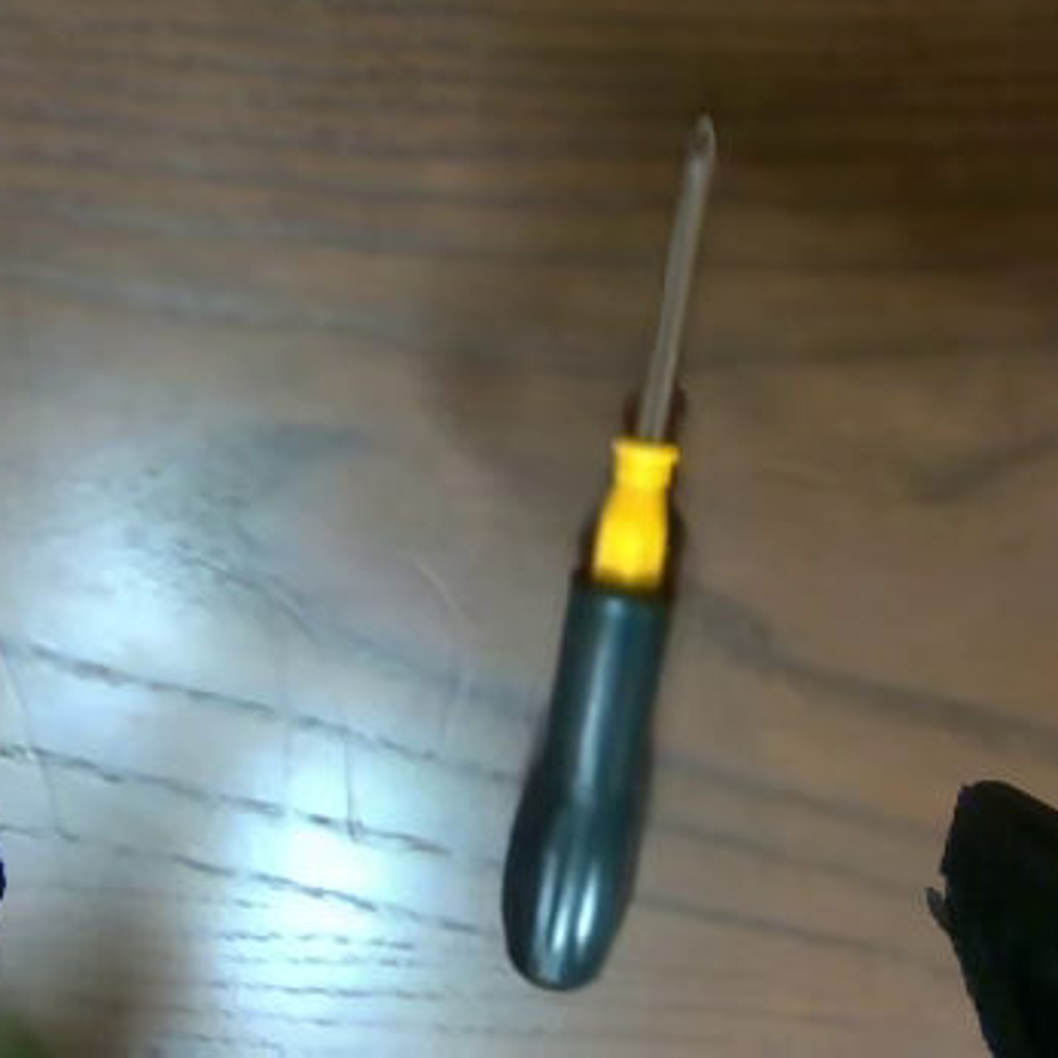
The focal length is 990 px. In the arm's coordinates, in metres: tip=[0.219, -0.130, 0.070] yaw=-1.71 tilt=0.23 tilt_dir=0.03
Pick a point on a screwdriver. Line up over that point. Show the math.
Screwdriver: at (596, 757)
Where the gripper would land: (481, 603)
Offset right in the image ≈ 0.020 m
Offset up in the image ≈ -0.021 m
Image right, in the arm's axes = (cos(yaw), sin(yaw)) = (cos(-1.71), sin(-1.71)) = (-0.139, -0.990)
Image up, in the arm's axes = (-sin(yaw), cos(yaw)) = (0.990, -0.139)
Move = offset right · image right + offset up · image up = 0.020 · (-0.139, -0.990) + (-0.021) · (0.990, -0.139) = (-0.024, -0.017) m
New position = tip + move = (0.219, -0.130) + (-0.024, -0.017) = (0.195, -0.147) m
Distance to move = √((-0.024)² + (-0.017)²) = 0.029 m
Lined up already (within 0.02 m)? 0.029 ≥ 0.02, so no
